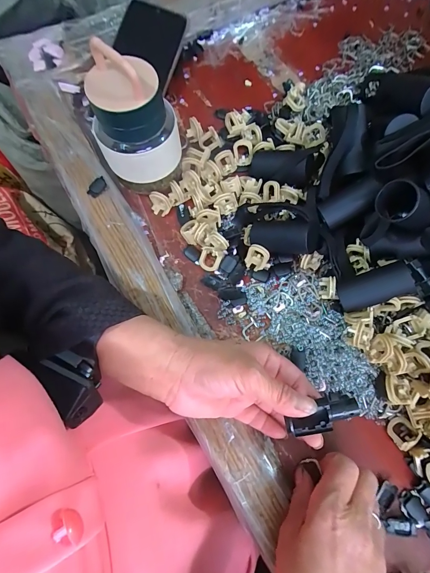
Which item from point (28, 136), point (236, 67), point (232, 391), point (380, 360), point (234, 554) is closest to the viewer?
point (232, 391)

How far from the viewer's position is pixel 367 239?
0.937ft

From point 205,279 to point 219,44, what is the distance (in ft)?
1.09

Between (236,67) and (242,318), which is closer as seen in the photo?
(242,318)

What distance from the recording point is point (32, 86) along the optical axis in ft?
1.29

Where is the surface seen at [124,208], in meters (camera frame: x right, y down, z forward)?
(-0.093, -0.081, 0.339)

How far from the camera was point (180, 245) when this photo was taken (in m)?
0.34

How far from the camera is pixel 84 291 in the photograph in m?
0.23

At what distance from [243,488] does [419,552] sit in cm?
15.1

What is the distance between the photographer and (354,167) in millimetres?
292

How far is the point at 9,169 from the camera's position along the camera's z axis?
33.91 inches

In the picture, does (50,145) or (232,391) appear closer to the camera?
(232,391)

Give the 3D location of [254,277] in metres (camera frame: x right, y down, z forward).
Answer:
(0.042, -0.008, 0.321)

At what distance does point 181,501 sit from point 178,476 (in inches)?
0.71

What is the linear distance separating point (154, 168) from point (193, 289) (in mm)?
125

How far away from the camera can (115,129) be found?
0.915 feet

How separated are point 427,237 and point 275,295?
5.50 inches

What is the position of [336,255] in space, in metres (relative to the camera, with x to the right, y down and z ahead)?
(0.119, -0.029, 0.299)

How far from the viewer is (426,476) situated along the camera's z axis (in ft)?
0.80

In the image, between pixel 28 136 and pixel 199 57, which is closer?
pixel 199 57

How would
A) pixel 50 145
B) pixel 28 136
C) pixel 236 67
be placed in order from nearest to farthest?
pixel 50 145, pixel 236 67, pixel 28 136

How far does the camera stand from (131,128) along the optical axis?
27.5 cm

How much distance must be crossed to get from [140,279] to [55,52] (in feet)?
1.06
